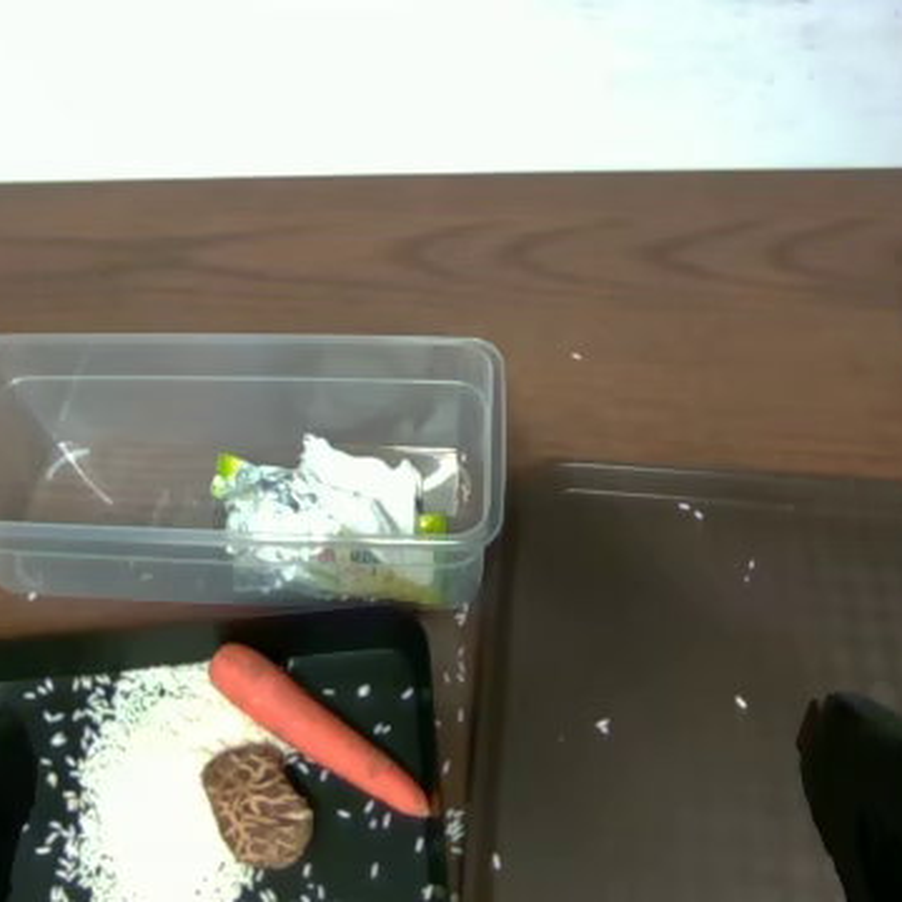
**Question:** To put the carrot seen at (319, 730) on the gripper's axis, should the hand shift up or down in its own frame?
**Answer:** down

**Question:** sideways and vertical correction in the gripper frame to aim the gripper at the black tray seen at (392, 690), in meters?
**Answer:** left by 0.015 / down by 0.239

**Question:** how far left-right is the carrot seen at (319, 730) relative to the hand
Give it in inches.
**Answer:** left by 2.0

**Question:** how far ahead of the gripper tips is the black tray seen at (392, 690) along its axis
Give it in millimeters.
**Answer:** 270

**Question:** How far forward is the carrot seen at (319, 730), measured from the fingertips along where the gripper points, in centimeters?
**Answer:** 23.8

